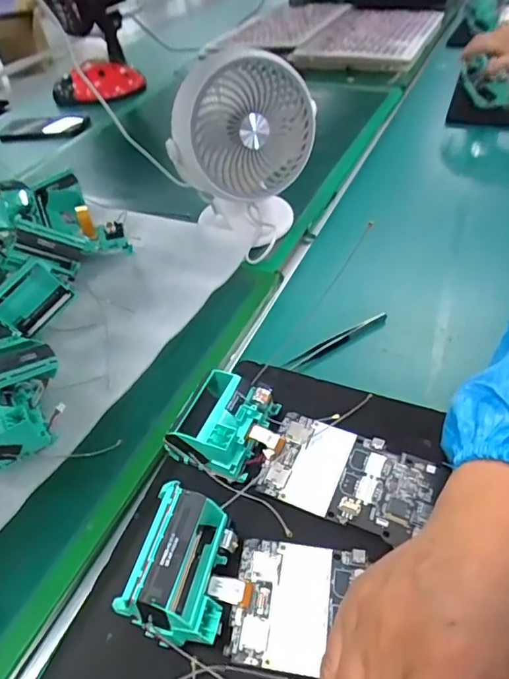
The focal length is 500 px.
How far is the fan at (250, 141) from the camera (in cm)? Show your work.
Edges: (246, 46), (247, 261)
Physical size ≈ 23.0 cm
Apparent size = √((247 − 246)² + (261 − 46)²) = 215 px
Depth = focal length × physical size / apparent size = 500 × 23.0 / 215 = 53.5 cm
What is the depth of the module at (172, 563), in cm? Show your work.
Edges: (214, 502), (158, 636)
Physical size ≈ 7.9 cm
Apparent size = √((214 − 158)² + (636 − 502)²) = 145 px
Depth = focal length × physical size / apparent size = 500 × 7.9 / 145 = 27.2 cm
